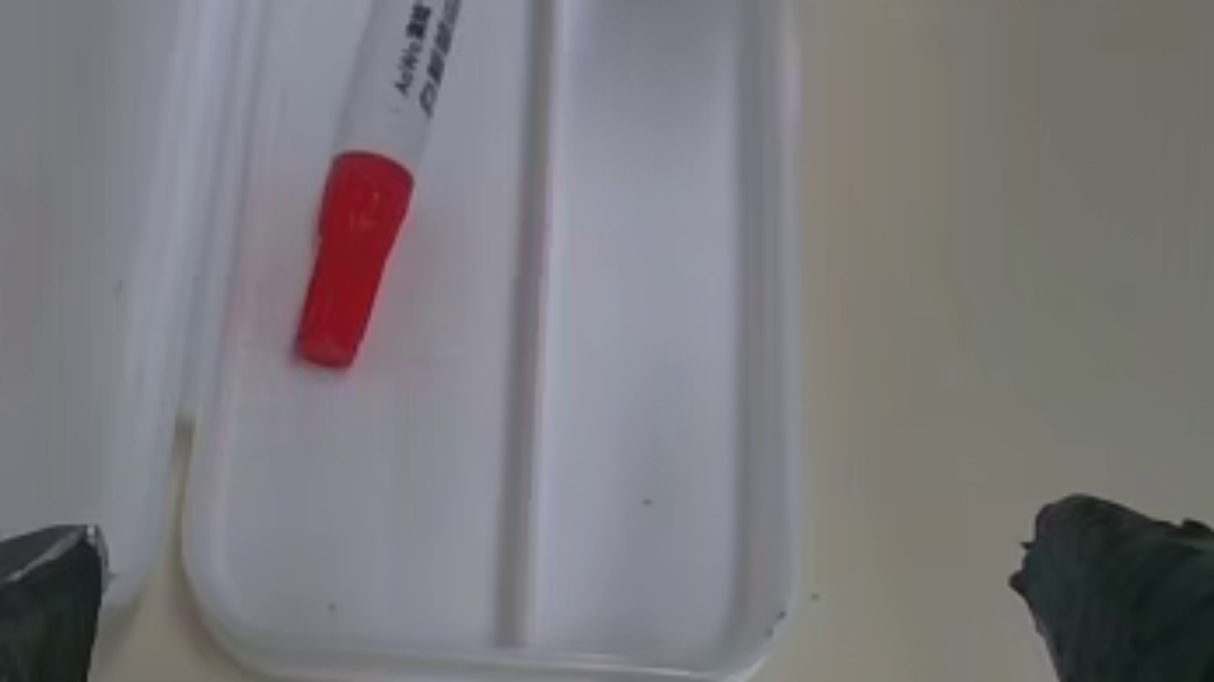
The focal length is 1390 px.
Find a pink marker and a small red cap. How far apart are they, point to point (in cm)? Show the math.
Pink marker: at (407, 50), depth ≈ 21.7 cm
Small red cap: at (369, 190), depth ≈ 20.8 cm
Difference across the image ≈ 2.4 cm
Depth difference = 21.7 - 20.8 = 0.9 cm
Straight-line distance = sqrt(difference across the image^2 + depth difference^2) = sqrt(2.4^2 + 0.9^2) = 2.6 cm
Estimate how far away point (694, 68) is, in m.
0.23
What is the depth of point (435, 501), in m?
0.20
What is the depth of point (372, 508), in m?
0.20
